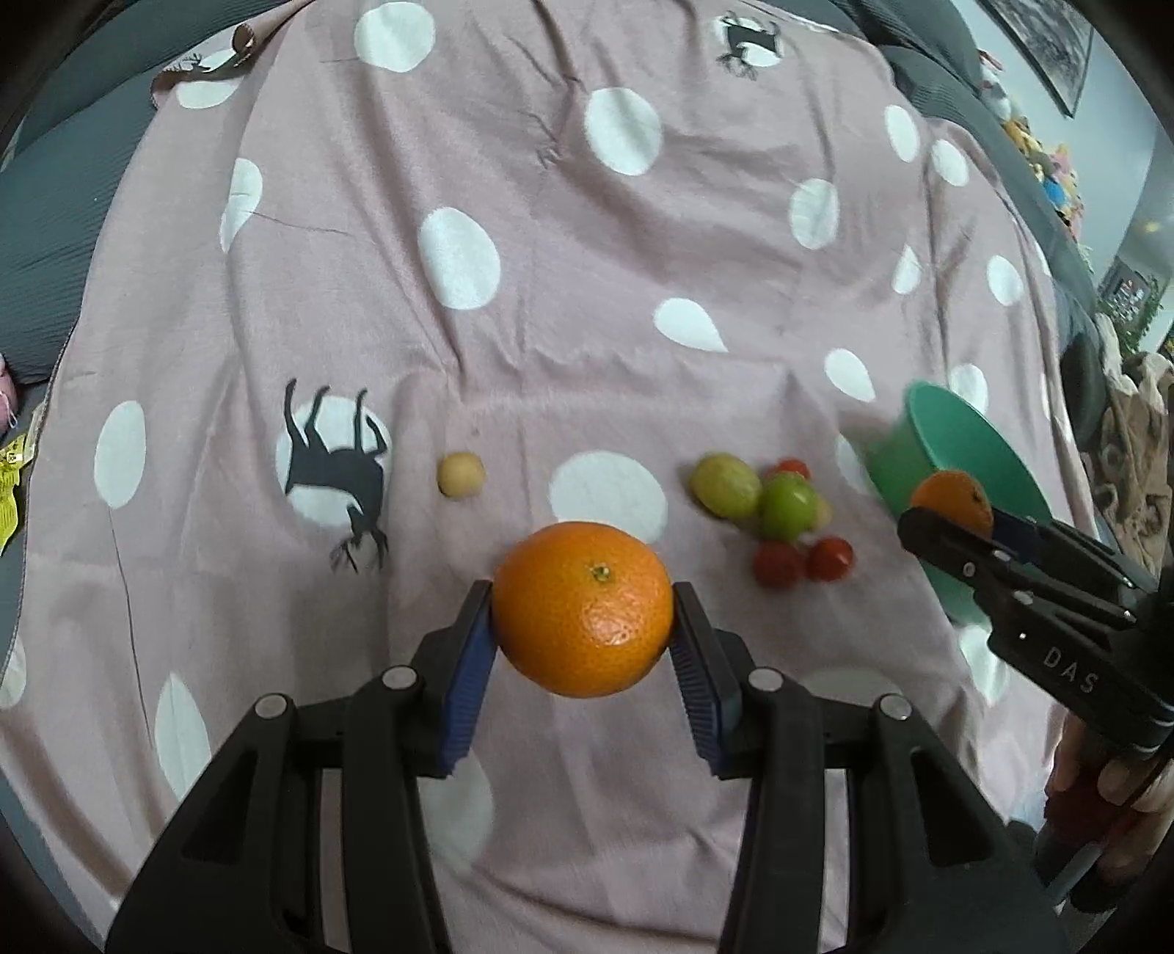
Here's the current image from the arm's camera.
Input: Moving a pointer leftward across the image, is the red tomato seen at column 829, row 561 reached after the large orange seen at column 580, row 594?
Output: No
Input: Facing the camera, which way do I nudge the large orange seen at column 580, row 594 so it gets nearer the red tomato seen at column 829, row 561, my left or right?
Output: Left
